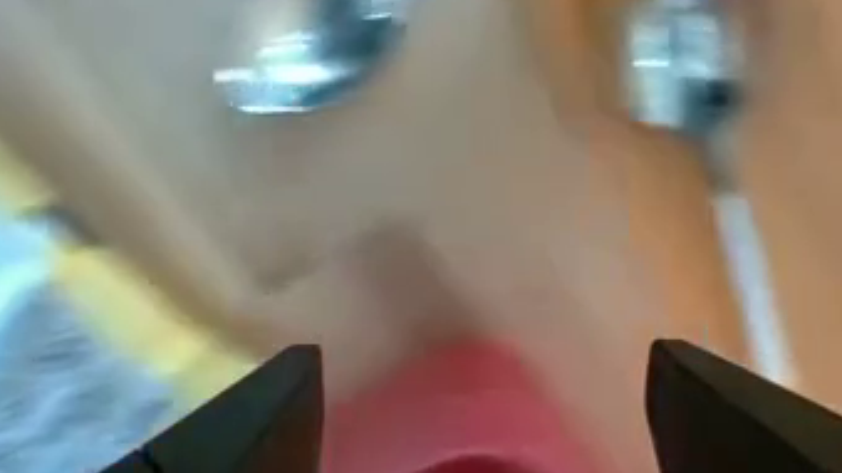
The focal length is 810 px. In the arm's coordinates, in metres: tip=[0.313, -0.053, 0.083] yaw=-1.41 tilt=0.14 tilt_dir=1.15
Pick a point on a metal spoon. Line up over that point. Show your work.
Metal spoon: at (323, 21)
Going straight down, the gripper lands at: (516, 224)
Gap right in the picture ≈ -0.044 m
Gap up in the picture ≈ 0.048 m
Picture right, in the arm's axes = (cos(yaw), sin(yaw)) = (cos(-1.41), sin(-1.41)) = (0.160, -0.987)
Picture up, in the arm's axes = (-sin(yaw), cos(yaw)) = (0.987, 0.160)
Move = gap right · picture right + gap up · picture up = -0.044 · (0.160, -0.987) + 0.048 · (0.987, 0.160) = (0.040, 0.051) m
New position = tip + move = (0.313, -0.053) + (0.040, 0.051) = (0.353, -0.002) m
Length of the move = √(0.040² + 0.051²) = 0.065 m
Lined up already (within 0.02 m)? 0.065 ≥ 0.02, so no
